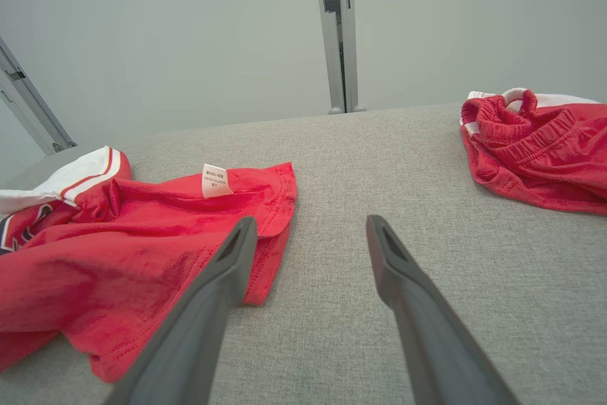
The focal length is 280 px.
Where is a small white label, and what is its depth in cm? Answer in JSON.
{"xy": [214, 179], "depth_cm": 23.0}
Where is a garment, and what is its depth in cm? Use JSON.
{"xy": [80, 269], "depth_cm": 16.2}
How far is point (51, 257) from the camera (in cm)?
15.6
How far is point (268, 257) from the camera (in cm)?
19.8
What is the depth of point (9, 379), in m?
0.188
